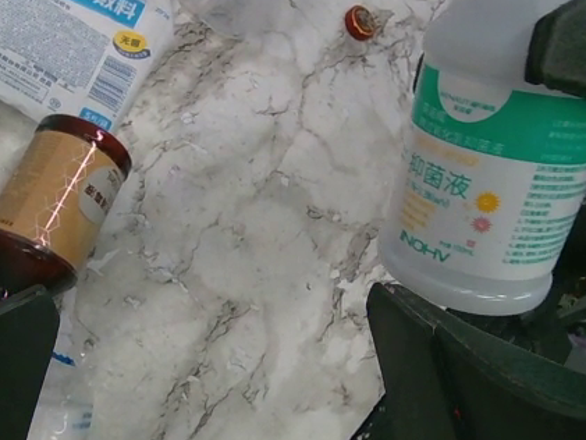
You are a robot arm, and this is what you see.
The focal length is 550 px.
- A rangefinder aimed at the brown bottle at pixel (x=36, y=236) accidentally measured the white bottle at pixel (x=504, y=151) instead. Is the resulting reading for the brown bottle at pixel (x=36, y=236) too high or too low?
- Too low
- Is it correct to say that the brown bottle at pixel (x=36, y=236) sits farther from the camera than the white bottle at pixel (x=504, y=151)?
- Yes
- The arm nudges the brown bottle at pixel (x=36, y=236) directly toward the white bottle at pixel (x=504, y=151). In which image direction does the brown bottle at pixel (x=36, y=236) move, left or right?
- Right
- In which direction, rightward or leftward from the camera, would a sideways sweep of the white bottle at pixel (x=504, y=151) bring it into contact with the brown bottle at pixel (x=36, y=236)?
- Leftward
